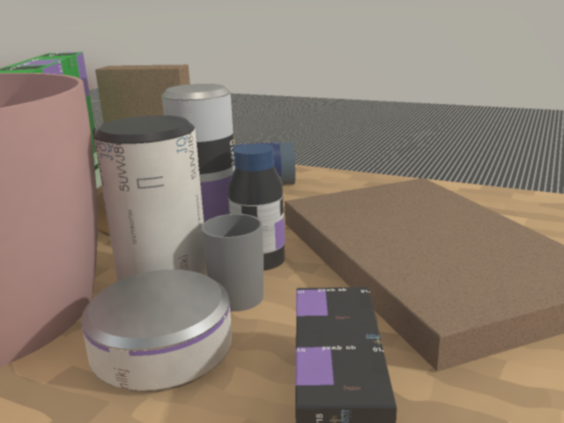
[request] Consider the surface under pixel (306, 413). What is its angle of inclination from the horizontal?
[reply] About 90 degrees
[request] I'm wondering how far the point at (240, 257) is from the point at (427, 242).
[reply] About 15 cm
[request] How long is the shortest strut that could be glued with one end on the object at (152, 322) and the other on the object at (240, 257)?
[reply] About 1 cm
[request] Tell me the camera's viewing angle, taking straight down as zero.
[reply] About 68 degrees
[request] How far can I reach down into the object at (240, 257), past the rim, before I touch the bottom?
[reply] About 5 cm
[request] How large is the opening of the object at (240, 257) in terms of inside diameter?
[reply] About 4 cm
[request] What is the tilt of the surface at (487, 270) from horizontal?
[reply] About 0 degrees
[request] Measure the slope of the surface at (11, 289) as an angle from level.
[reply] About 82 degrees
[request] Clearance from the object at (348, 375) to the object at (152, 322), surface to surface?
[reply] About 4 cm
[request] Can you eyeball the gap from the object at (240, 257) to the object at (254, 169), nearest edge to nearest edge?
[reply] About 2 cm
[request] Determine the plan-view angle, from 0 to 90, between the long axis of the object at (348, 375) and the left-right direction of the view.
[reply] About 88 degrees
